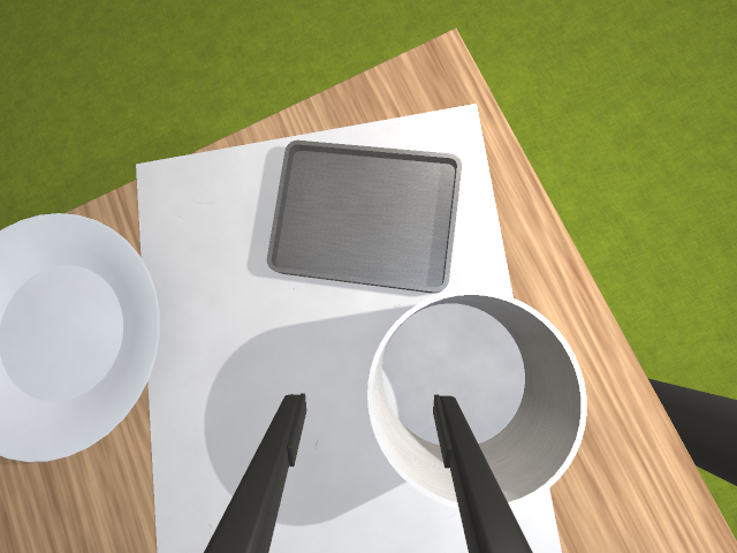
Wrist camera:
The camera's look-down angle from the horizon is 82 degrees.
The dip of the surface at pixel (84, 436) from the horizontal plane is 20 degrees.
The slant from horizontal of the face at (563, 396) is 89 degrees.
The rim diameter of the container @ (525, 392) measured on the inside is 13 cm.
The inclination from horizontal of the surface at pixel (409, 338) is 0 degrees.
